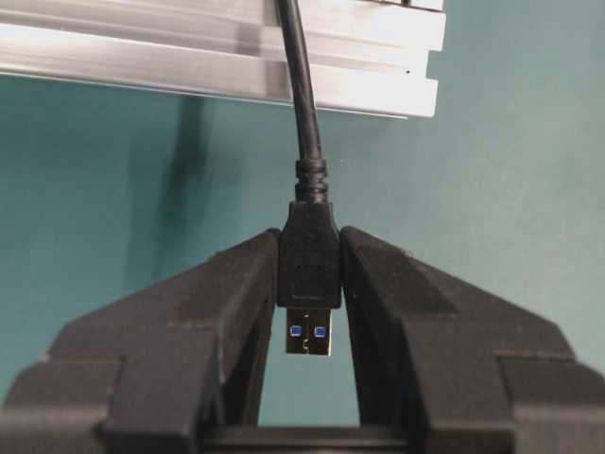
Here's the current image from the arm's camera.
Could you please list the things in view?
A black cable with a USB plug, a pair of dark gripper fingers, a silvery metal bar and a teal surface.

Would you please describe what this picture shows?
Two dark gripper fingers are around the black end of a USB cable, above a teal surface with a ridged silvery metal piece near the top.

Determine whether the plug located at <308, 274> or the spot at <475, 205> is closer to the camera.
plug located at <308, 274>

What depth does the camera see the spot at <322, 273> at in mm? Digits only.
135

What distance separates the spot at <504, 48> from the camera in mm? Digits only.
202

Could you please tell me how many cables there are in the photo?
One cable.

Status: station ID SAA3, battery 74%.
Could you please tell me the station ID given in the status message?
SAA3

